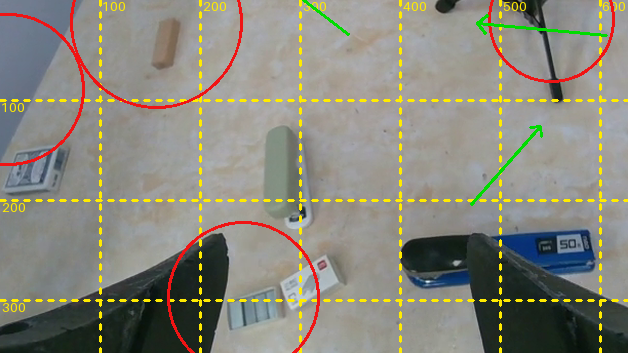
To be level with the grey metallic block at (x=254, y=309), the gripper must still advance 10.5 cm.
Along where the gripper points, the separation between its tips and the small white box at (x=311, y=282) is 11.5 cm.
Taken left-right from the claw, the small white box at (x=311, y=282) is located 4.0 cm to the left.
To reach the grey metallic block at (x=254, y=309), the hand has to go left.
